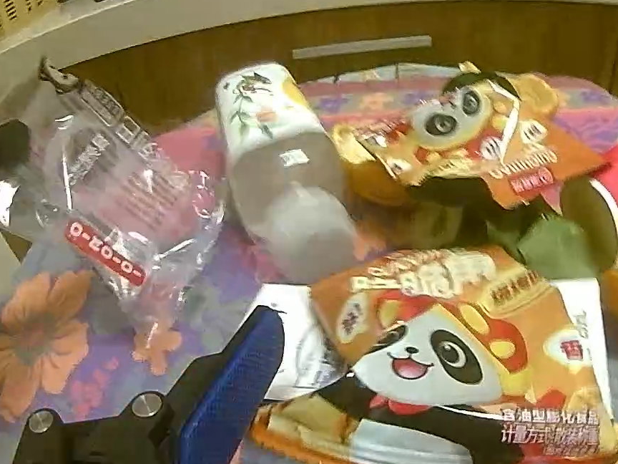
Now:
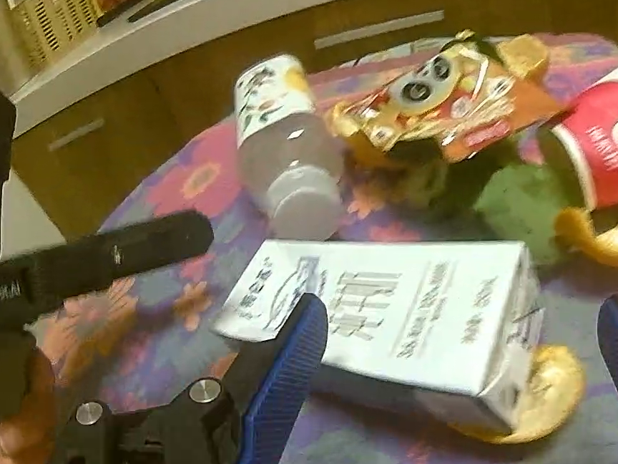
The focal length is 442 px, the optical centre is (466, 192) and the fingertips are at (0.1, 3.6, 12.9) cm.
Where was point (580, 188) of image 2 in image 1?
[617, 246]
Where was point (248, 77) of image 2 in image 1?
[235, 80]
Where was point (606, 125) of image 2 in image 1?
out of view
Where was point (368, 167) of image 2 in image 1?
[362, 201]
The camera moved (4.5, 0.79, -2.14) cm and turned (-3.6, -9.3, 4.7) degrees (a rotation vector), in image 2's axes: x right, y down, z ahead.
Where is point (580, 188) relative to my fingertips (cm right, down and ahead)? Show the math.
In image 1: (617, 246)
Lens distortion: small
With the camera's turn undone = (617, 246) rotated by (3.6, 9.3, -4.7) degrees = (705, 204)
Disparity in x = 705 - 580 = 125 px
Pixels from centre = 705 - 466 = 239 px
Depth = (focal length * move right - pixels from centre * move ahead) / disparity = (442 * 4.5 - 239 * (-2.14)) / 125 = (1989 - (-511.46)) / 125 = 2500.46 / 125 = 20.0 cm
Right of the camera = (x - centre x) * depth / focal length = (580 - 466) * 20.0 / 442 = 5.2 cm
Down from the camera = (y - centre y) * depth / focal length = (188 - 192) * 20.0 / 442 = -0.2 cm
Offset = (right, down, depth) - fingertips = (5.2, -0.2, 20.0) - (0.1, 3.6, 12.9) = (5.1, -3.8, 7.1) cm
Would closing now pinch that exact spot? no
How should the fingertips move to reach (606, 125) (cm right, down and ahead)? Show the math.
In image 1: out of view, so can't triangulate
Depth by eye: about 19.9 cm
Right of the camera: about 6.6 cm
Down from the camera: about -3.2 cm
Offset = (right, down, depth) - fingertips = (6.6, -3.2, 19.9) - (0.1, 3.6, 12.9) = (6.5, -6.8, 7.0) cm
Would closing now pinch that exact spot? no
